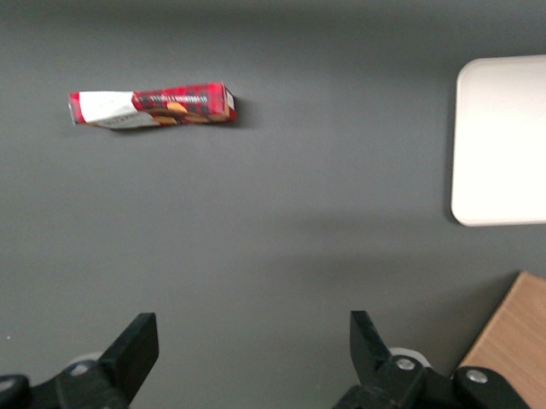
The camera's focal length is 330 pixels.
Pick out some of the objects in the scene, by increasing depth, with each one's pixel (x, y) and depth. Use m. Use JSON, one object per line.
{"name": "red cookie package", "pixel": [210, 102], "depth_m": 0.445}
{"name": "brown wooden block", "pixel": [512, 343], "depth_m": 0.536}
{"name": "white tray", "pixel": [499, 169], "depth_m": 0.550}

